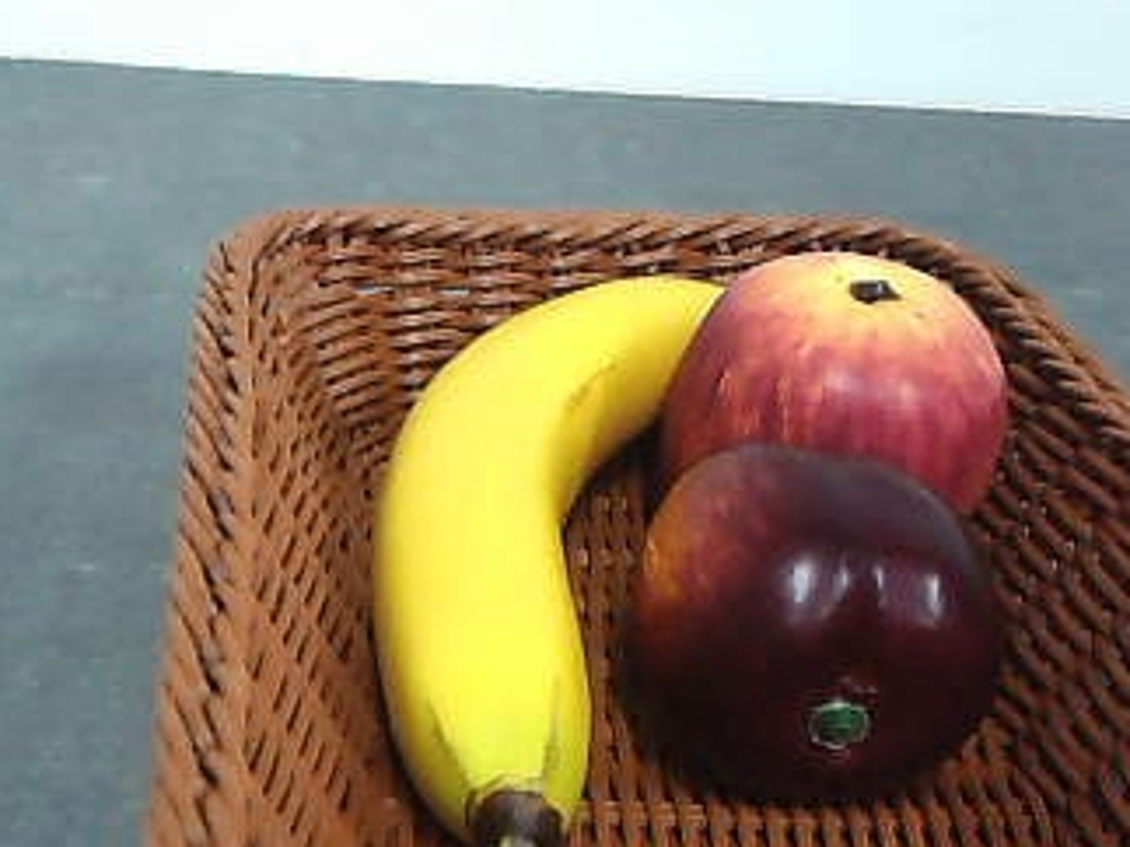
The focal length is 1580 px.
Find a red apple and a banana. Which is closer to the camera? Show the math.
Red apple: pixel (858, 355), depth ≈ 31.3 cm
Banana: pixel (477, 635), depth ≈ 27.2 cm
Comparison: 27.2 < 31.3
Answer: banana
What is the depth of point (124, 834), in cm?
29.3
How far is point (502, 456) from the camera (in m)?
0.317
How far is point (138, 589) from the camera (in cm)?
35.9
